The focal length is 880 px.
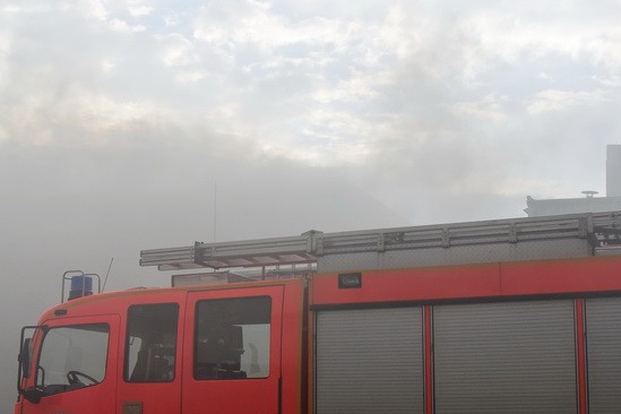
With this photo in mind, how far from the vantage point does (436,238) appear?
23.6ft

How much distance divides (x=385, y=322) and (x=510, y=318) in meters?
0.99

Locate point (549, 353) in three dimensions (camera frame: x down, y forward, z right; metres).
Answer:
(1.07, 6.39, 1.74)

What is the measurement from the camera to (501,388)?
646 cm

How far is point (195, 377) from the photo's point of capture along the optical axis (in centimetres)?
743

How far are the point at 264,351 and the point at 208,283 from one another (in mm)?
984

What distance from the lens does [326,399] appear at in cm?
694

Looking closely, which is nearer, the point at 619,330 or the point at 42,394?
the point at 619,330

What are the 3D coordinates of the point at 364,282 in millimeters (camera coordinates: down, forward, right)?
(606, 7059, 436)

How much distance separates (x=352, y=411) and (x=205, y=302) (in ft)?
5.41

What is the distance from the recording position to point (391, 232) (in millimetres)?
7282

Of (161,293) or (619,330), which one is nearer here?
(619,330)

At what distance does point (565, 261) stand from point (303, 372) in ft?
7.33

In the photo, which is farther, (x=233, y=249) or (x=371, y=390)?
(x=233, y=249)

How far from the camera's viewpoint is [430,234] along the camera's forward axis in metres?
7.23

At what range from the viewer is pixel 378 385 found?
6831mm

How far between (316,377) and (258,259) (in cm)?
157

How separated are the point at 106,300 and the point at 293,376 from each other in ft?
6.80

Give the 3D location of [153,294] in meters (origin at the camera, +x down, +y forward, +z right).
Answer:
(0.79, 7.86, -1.40)

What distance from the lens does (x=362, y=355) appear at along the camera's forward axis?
6.94 meters

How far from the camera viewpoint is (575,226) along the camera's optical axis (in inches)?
271
